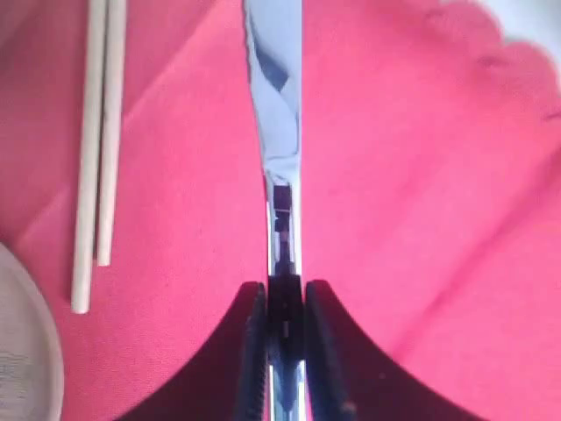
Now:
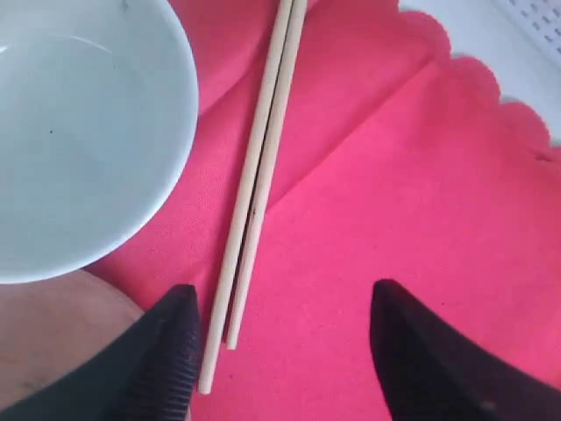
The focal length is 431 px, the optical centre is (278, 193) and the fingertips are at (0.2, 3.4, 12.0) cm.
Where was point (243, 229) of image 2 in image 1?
[99, 136]
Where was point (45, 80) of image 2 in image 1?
out of view
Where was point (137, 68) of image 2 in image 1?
out of view
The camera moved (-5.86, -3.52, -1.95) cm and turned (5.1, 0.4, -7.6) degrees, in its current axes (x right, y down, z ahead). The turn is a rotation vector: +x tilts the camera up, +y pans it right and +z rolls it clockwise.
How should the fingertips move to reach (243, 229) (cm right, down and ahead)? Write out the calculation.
In image 1: (99, 136)
Lens distortion: small
With the camera's turn undone = (99, 136) rotated by (-5.1, -0.4, 7.6) degrees = (104, 151)
Disparity in x = 104 − 243 = -139 px
Pixels from centre = 104 − 278 = -174 px
Depth = (focal length × move right − pixels from centre × move ahead) ÷ disparity = (431 × (-5.86) − (-174) × (-1.95)) ÷ (-139) = (-2525.66 − 339.3) ÷ (-139) = -2864.96 ÷ (-139) = 20.6 cm
Right of the camera = (x − centre x) × depth ÷ focal length = (243 − 278) × 20.6 ÷ 431 = -1.7 cm
Down from the camera = (y − centre y) × depth ÷ focal length = (229 − 193) × 20.6 ÷ 431 = 1.7 cm
From the fingertips = (right, down, depth) − fingertips = (-1.7, 1.7, 20.6) − (0.2, 3.4, 12.0) = (-1.9, -1.7, 8.6) cm
Between the fingers? no
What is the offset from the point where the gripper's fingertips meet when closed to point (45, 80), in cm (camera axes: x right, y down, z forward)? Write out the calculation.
In image 1: out of view, so can't triangulate
Depth ≈ 20.2 cm
Right of the camera ≈ -10.8 cm
Down from the camera ≈ -5.2 cm
From the fingertips = (right, down, depth) − fingertips = (-10.8, -5.2, 20.2) − (0.2, 3.4, 12.0) = (-11.0, -8.6, 8.2) cm
Between the fingers? no
